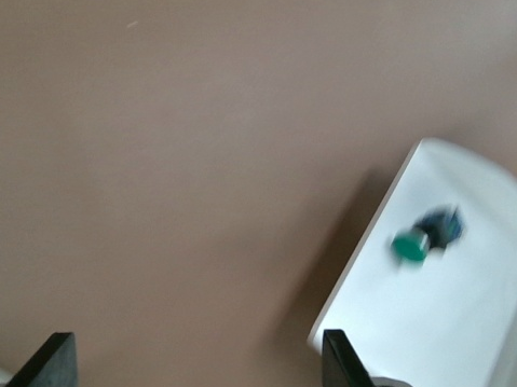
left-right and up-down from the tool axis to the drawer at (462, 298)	289 mm to the right, then 104 mm down
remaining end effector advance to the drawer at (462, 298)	322 mm
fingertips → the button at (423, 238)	360 mm
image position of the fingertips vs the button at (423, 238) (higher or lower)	lower
